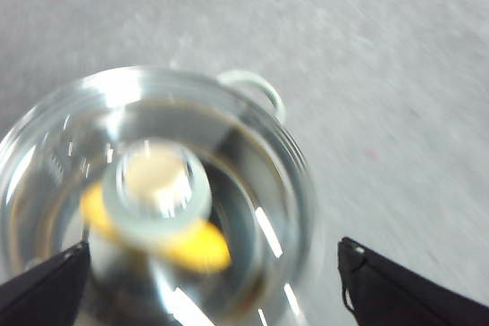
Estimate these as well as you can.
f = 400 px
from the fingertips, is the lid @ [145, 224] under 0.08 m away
No
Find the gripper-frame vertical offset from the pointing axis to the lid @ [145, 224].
Down 0.052 m
